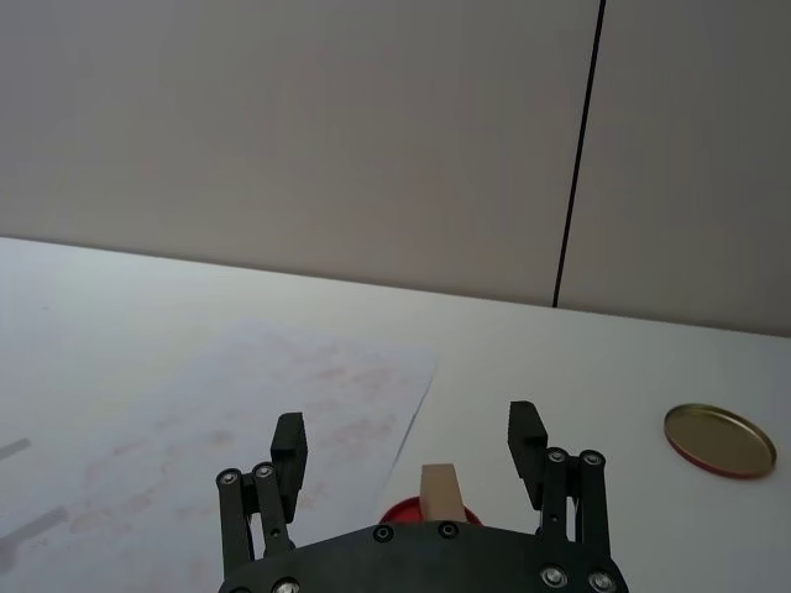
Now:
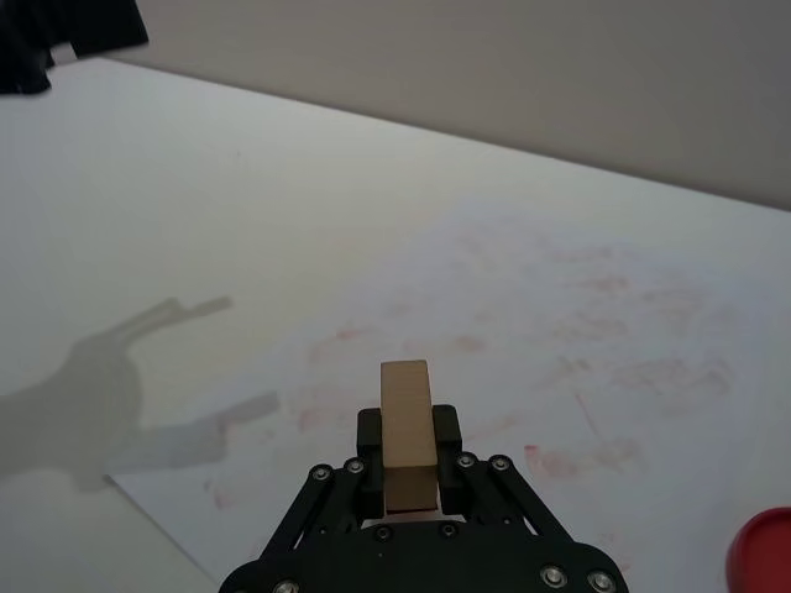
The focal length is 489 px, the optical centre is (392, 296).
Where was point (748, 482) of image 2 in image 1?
[392, 490]
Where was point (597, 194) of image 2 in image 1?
[336, 304]
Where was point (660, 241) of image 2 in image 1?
[373, 334]
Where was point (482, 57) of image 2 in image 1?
[244, 211]
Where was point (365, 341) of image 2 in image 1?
[141, 451]
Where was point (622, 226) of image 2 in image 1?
[349, 327]
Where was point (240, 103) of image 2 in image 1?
[44, 256]
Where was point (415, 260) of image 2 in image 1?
[189, 379]
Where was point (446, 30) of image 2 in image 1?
[214, 193]
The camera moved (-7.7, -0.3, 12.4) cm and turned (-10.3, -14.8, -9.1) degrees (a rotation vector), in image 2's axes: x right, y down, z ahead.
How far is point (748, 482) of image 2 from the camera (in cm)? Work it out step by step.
Match in image 1: (392, 490)
Lens distortion: small
Corrected for the turn = (392, 490) rotated by (10.3, 14.8, 9.1) degrees = (494, 405)
Shift in x = 494 − 748 = -254 px
Pixels from centre = 494 − 392 = 102 px
Depth = (focal length × move right − pixels from centre × move ahead) ÷ shift = (489 × (-7.7) − 102 × 12.4) ÷ (-254) = (-3765.3 − 1264.8) ÷ (-254) = -5030.1 ÷ (-254) = 19.8 cm
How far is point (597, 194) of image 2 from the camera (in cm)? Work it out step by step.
Match in image 1: (336, 304)
Lens distortion: small
Corrected for the turn = (336, 304) rotated by (10.3, 14.8, 9.1) degrees = (470, 216)
Shift in x = 470 − 597 = -127 px
Pixels from centre = 470 − 392 = 78 px
Depth = (focal length × move right − pixels from centre × move ahead) ÷ shift = (489 × (-7.7) − 78 × 12.4) ÷ (-127) = (-3765.3 − 967.2) ÷ (-127) = -4732.5 ÷ (-127) = 37.3 cm
